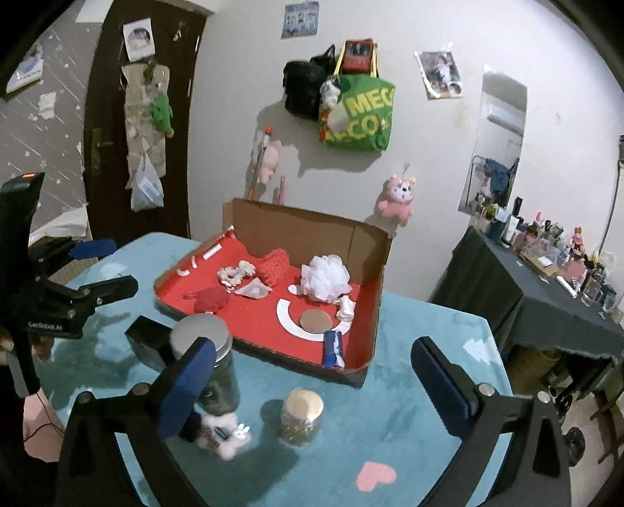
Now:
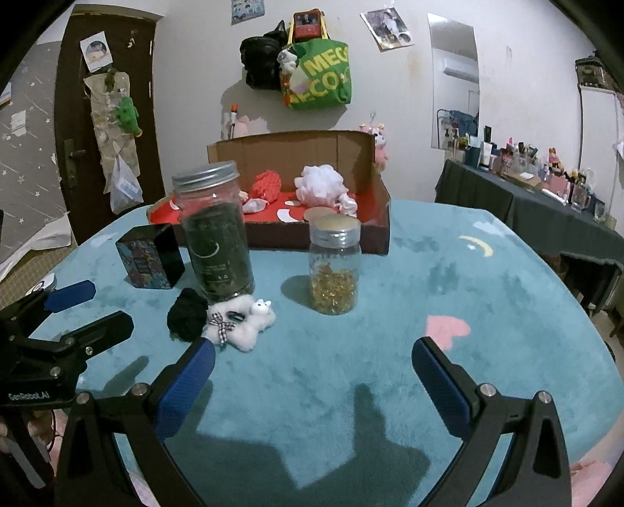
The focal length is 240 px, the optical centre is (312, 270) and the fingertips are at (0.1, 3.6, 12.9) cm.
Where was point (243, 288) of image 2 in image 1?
[230, 409]
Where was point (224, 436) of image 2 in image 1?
out of view
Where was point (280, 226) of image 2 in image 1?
[269, 352]
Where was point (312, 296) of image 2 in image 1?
[281, 429]
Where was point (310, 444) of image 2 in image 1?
out of view
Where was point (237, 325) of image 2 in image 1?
[221, 442]
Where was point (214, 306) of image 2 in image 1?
[205, 419]
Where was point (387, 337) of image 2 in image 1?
[324, 477]
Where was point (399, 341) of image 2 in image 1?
[331, 481]
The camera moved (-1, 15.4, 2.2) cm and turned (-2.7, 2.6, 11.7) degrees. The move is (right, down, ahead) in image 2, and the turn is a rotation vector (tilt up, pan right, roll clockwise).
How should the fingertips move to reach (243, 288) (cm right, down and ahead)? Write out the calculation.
Same point in image 1: (230, 409)
Lens distortion: too large to triangulate
Depth by eye ≈ 22.1 cm
Right of the camera ≈ -6.6 cm
Down from the camera ≈ 1.7 cm
From the fingertips = (right, down, depth) − fingertips = (-6.6, 1.7, 22.1) − (0.1, 3.6, 12.9) = (-6.7, -1.9, 9.2) cm
Would closing now pinch that exact spot? no
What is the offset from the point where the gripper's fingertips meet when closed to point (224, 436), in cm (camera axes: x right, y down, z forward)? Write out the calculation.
Same point in image 1: out of view, so can't triangulate
Depth by eye ≈ 11.4 cm
Right of the camera ≈ -5.5 cm
Down from the camera ≈ 10.2 cm
From the fingertips = (right, down, depth) − fingertips = (-5.5, 10.2, 11.4) − (0.1, 3.6, 12.9) = (-5.6, 6.6, -1.5) cm
Would closing now pinch that exact spot? no
